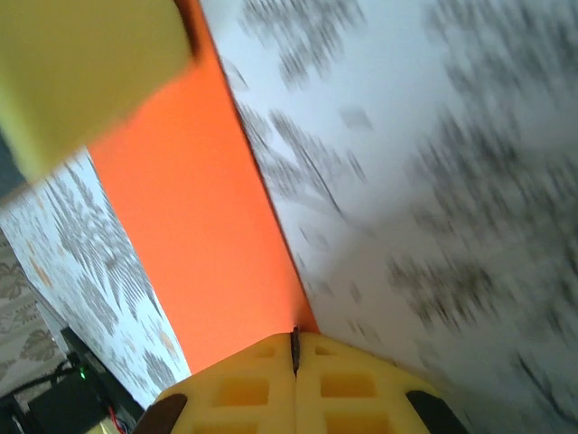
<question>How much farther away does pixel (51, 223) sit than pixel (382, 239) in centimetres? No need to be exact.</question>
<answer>19 cm</answer>
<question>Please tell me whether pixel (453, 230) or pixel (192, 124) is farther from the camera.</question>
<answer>pixel (192, 124)</answer>
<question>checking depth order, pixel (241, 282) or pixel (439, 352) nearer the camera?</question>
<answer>pixel (439, 352)</answer>
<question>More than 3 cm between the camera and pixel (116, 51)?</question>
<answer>yep</answer>
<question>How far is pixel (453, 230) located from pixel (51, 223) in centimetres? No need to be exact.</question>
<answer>28 cm</answer>
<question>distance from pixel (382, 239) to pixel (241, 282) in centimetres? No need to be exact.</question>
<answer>5 cm</answer>
